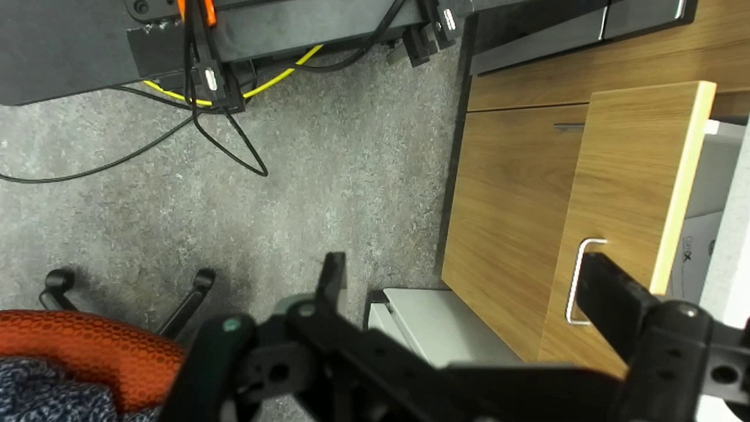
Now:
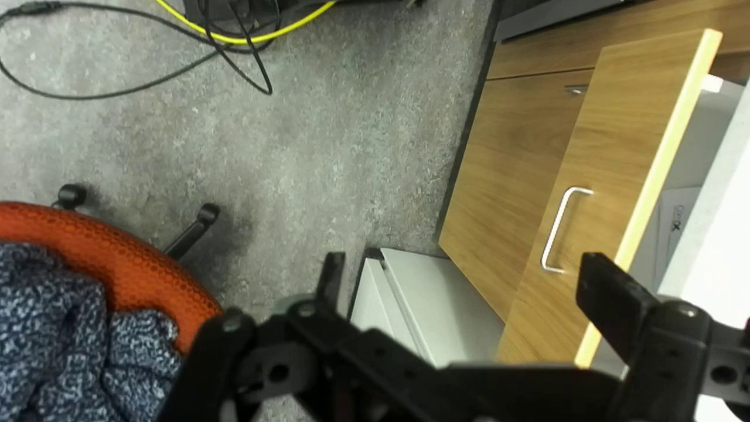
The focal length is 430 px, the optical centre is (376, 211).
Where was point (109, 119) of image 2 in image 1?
[91, 197]
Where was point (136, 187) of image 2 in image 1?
[126, 262]
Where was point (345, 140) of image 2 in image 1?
[335, 186]
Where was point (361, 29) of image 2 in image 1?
[337, 75]
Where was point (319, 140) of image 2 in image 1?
[308, 189]
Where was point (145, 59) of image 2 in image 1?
[122, 132]
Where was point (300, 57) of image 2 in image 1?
[279, 110]
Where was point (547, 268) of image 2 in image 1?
[572, 321]
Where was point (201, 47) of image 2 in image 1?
[179, 112]
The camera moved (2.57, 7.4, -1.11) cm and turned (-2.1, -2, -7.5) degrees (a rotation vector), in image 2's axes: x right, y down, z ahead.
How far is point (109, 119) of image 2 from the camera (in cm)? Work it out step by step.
Same point in image 1: (91, 197)
Lens distortion: small
Without the rotation = (91, 197) rotated by (2.1, 2, 7.5) degrees = (116, 146)
Shift in y = 146 - 119 = 27 px
Pixels from centre = 146 - 211 = -65 px
Depth = (focal length * move down - pixels from centre * move ahead) / shift = (430 * 7.4 - (-65) * (-1.11)) / 27 = (3182 - 72.15) / 27 = 3109.85 / 27 = 115.2 cm
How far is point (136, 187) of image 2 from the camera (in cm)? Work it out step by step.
Same point in image 1: (126, 262)
Lens distortion: small
Without the rotation = (126, 262) rotated by (2.1, 2, 7.5) degrees = (143, 214)
Shift in y = 214 - 187 = 27 px
Pixels from centre = 214 - 211 = 3 px
Depth = (focal length * move down - pixels from centre * move ahead) / shift = (430 * 7.4 - 3 * (-1.11)) / 27 = (3182 - (-3.33)) / 27 = 3185.33 / 27 = 118.0 cm
